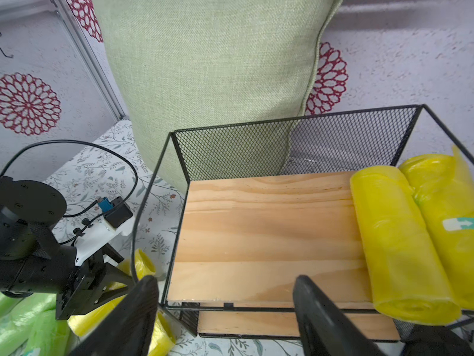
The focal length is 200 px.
Drawing a vertical divider line midway between the green roll at 50,331 and the yellow roll at 412,293, which side of it is the green roll at 50,331 on, right or left? Answer in JSON. Answer: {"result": "left"}
If this photo were rotated 90 degrees counterclockwise, would the green roll at 50,331 be above or below the yellow roll at 412,293? Answer in JSON. Answer: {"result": "below"}
If a flash went off at the camera, which object would its light reach first, the green roll at 50,331 or the yellow roll at 412,293? Answer in JSON. Answer: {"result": "the yellow roll"}
For a time-of-flight sensor at the lens, would the green roll at 50,331 or the yellow roll at 412,293 return its echo earlier? Answer the green roll at 50,331 or the yellow roll at 412,293. Answer in JSON. Answer: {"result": "the yellow roll"}
